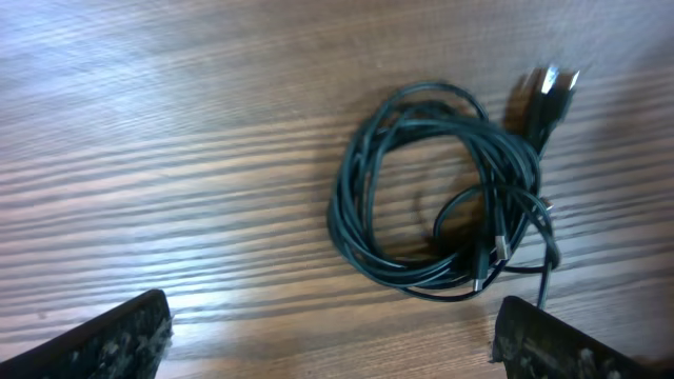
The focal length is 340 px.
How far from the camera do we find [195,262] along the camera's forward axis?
0.19 meters

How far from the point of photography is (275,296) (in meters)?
0.21

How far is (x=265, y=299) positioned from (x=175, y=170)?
3.61 inches

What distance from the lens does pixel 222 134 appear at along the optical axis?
17.3 centimetres

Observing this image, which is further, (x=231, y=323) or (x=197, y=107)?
(x=231, y=323)

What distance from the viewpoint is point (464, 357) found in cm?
23.5

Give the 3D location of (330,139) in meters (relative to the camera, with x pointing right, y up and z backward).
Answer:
(-0.004, 0.026, -0.178)

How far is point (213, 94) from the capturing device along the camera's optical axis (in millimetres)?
166

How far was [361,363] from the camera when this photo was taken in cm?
22.9

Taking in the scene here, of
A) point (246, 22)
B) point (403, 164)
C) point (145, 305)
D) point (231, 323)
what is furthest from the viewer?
point (231, 323)

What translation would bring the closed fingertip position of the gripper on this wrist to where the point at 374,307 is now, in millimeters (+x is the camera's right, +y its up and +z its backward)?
(24, -41, -120)

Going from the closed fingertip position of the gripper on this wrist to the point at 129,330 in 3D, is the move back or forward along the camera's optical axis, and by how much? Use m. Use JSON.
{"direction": "back", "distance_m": 0.018}

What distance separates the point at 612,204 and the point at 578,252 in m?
0.04

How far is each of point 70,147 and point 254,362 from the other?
0.538 ft

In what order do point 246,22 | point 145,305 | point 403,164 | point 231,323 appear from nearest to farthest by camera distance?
point 145,305 < point 246,22 < point 403,164 < point 231,323

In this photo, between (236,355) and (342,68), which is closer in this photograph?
(342,68)

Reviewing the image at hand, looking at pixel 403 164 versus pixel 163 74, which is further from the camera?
pixel 403 164

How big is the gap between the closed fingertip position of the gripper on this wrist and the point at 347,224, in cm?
8.9

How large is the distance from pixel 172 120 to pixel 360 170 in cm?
9.7

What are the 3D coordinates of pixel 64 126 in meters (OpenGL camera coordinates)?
(-0.134, 0.031, -0.165)

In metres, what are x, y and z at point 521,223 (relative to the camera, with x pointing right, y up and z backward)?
(0.100, -0.018, -0.184)

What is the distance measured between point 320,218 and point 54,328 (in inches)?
6.79

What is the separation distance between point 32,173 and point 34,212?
0.02 meters

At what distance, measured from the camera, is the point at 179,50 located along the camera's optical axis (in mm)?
159

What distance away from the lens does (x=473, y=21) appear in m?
0.17

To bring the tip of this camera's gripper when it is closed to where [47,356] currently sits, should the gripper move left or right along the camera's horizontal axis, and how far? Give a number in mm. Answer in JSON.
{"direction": "left", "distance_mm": 50}

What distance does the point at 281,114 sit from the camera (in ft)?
0.56
